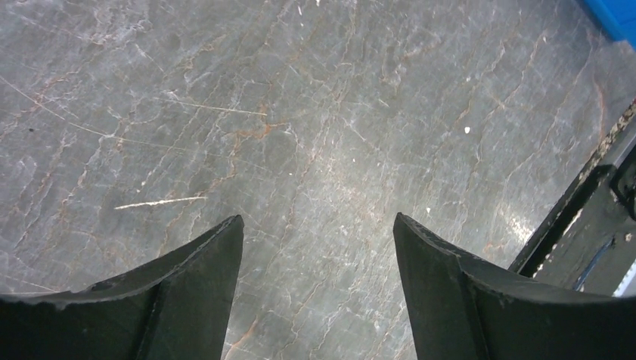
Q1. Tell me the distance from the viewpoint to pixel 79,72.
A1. 0.254 m

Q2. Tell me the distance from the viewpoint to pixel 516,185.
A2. 0.369 m

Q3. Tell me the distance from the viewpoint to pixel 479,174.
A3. 0.355 m

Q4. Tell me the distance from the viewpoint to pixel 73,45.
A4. 0.253 m

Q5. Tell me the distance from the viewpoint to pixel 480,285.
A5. 0.073 m

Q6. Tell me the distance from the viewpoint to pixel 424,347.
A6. 0.107 m

